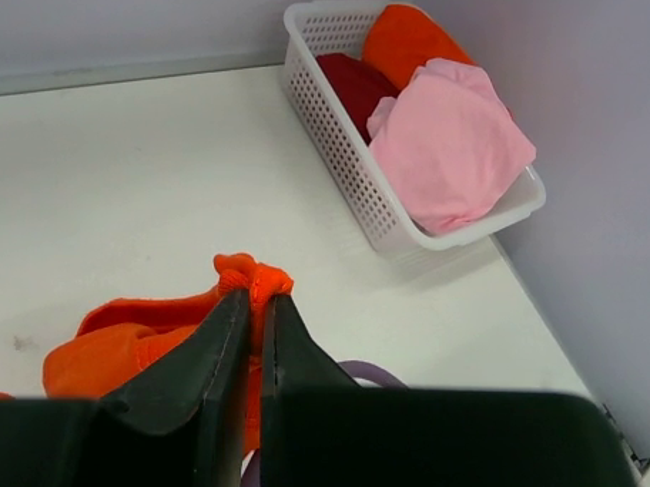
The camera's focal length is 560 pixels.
Guess how far the spot at column 553, row 271 is from the lens.
Answer: 82.0 cm
How far does the spot at column 298, row 352 lie from the point of view of this shot?
Answer: 10.0 cm
So which is further, the spot at column 89, row 138 or the spot at column 237, row 90?
Answer: the spot at column 237, row 90
The spot at column 395, row 313 to the spot at column 645, row 284, how far?
Answer: 32.8 cm
depth of the spot at column 395, row 313
Answer: 66.9 cm
Distance of the spot at column 235, row 296 from the lens?
Answer: 13.6 cm
